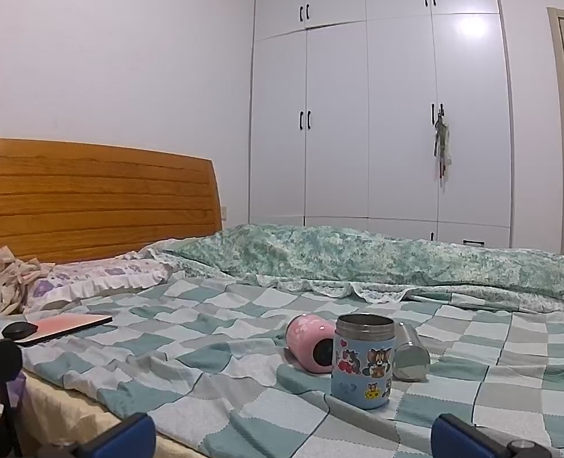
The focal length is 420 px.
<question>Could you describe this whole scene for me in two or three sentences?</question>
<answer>This is a bedroom with a bed covered in a green, grey and white checked sheet, with a wooden headboard on the left and a rumpled green patterned quilt toward the back. A few cup-like containers sit on the bed, including a blue one with cartoon characters and a pink one lying on its side. White wardrobes with dark handles stand against the far wall.</answer>
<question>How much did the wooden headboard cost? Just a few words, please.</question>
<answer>Can't tell from the photo.</answer>
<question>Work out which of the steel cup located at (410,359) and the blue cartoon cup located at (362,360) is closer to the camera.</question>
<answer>blue cartoon cup</answer>
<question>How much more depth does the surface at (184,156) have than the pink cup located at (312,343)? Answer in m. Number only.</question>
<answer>1.72</answer>
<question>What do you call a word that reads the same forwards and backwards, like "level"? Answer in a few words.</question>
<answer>A palindrome.</answer>
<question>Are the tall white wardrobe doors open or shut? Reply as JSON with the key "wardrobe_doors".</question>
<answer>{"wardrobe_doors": "shut"}</answer>
